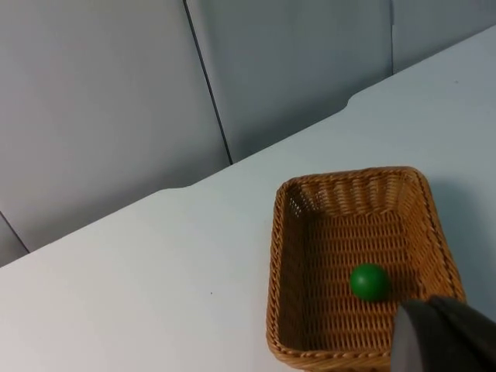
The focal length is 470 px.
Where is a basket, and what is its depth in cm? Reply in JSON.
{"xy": [273, 255], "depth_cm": 57.1}
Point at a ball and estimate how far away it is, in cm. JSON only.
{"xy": [369, 281], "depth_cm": 53.3}
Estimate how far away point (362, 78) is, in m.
0.967
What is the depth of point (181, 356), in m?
0.559
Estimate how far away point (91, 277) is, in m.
0.697
